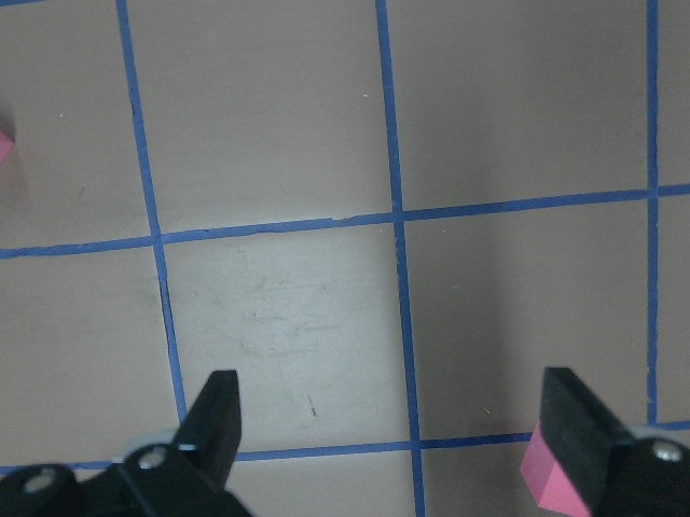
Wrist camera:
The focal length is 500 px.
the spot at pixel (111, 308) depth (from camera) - 20.1 inches
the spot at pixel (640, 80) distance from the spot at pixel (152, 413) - 22.8 inches
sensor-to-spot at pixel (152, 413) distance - 20.8 inches
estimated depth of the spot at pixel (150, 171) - 19.2 inches
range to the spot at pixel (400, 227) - 19.2 inches
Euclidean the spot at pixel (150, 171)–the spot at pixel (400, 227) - 9.8 inches
